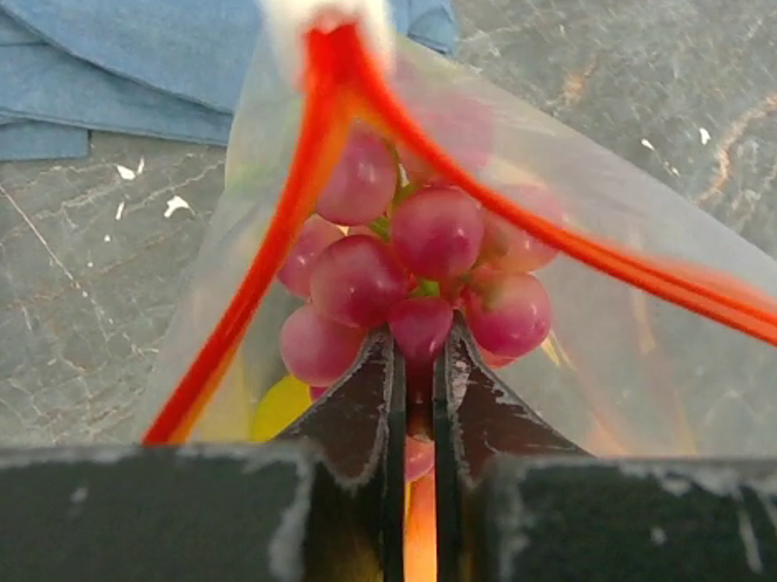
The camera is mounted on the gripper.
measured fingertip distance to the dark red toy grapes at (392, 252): 3 centimetres
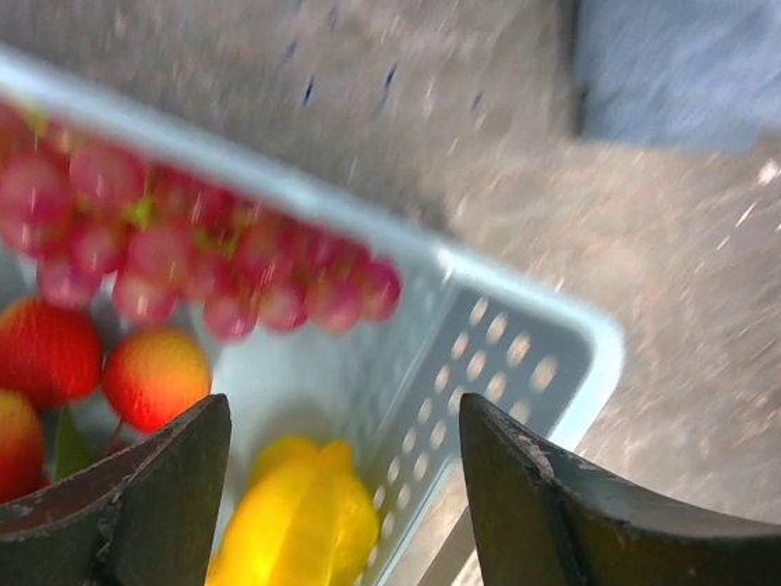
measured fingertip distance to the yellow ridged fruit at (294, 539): 7 centimetres
